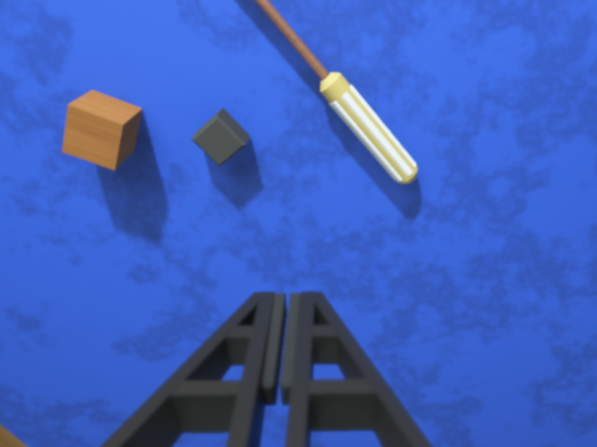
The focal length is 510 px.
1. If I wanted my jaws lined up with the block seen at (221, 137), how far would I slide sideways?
left: 4.6 centimeters
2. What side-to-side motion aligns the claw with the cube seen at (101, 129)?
left: 9.7 centimeters
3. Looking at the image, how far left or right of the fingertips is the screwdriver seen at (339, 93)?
right: 1.0 centimeters
